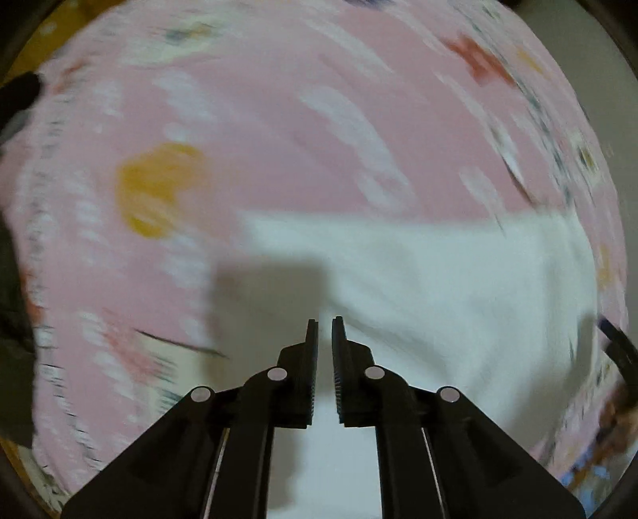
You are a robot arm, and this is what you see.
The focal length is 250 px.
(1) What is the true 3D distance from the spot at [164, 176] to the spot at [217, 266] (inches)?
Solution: 4.8
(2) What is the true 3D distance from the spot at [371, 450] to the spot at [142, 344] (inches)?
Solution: 10.6
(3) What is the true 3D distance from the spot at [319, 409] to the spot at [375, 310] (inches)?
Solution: 4.3
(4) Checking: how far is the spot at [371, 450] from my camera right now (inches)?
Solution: 8.0
